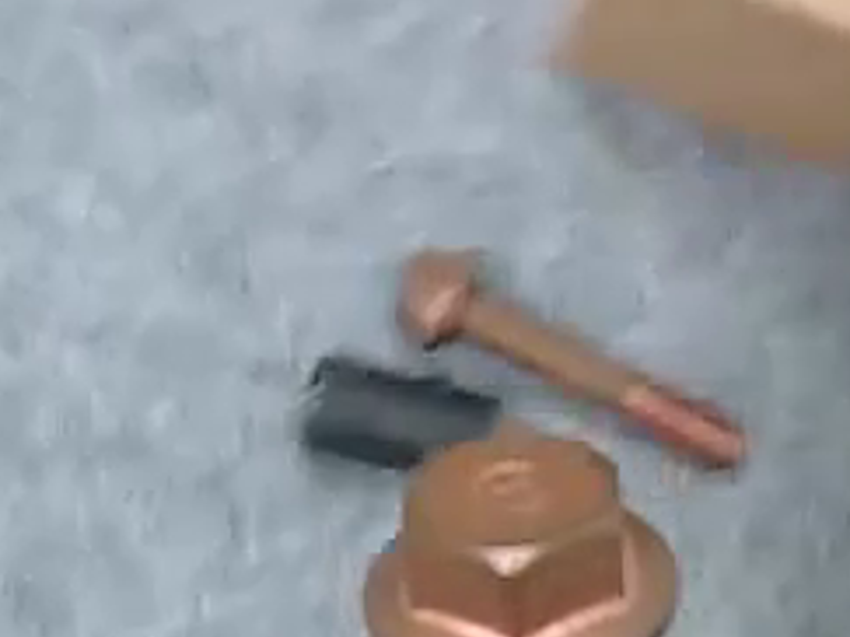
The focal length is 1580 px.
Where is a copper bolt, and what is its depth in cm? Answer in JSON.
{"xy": [452, 302], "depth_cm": 29.8}
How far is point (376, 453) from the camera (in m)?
0.30
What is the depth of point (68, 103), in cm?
30.0
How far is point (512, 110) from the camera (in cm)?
32.1
